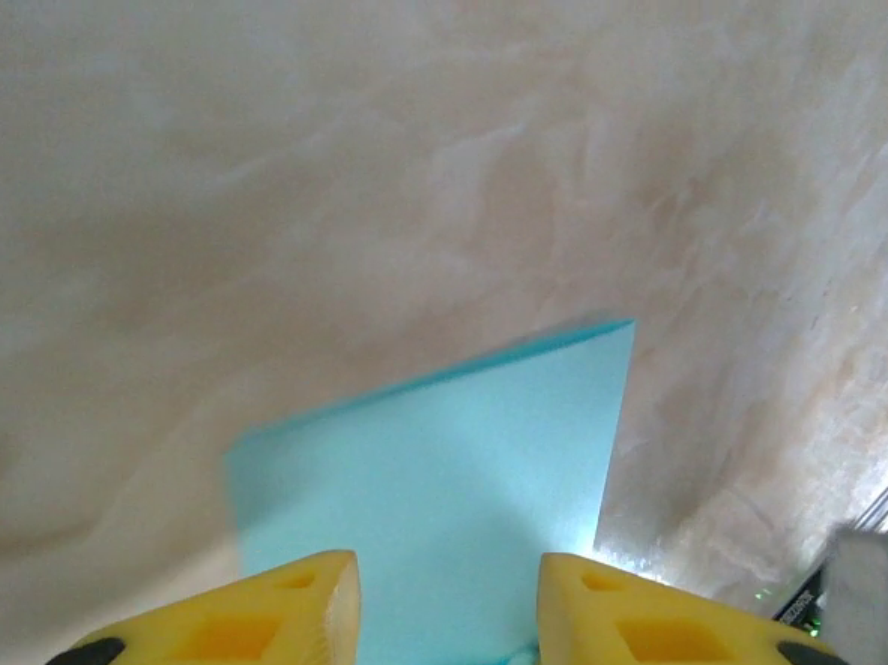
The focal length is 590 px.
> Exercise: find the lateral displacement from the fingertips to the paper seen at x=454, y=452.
0.1 centimeters right.
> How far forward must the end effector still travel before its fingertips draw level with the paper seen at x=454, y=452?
3.5 centimeters.
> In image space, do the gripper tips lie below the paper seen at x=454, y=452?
Yes.
